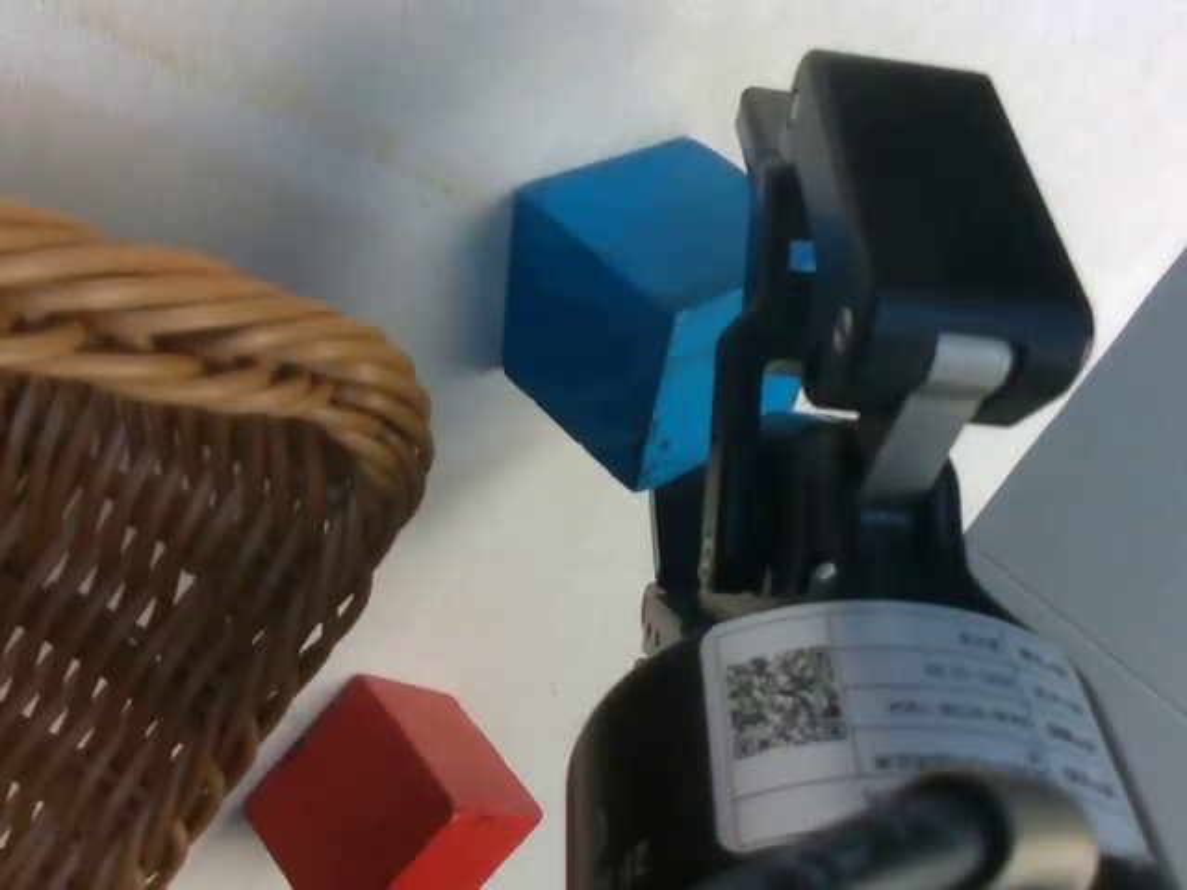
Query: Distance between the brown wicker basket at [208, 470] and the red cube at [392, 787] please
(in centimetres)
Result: 14.5
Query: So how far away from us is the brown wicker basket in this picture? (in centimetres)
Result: 17.0
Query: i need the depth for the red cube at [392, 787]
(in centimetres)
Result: 29.0
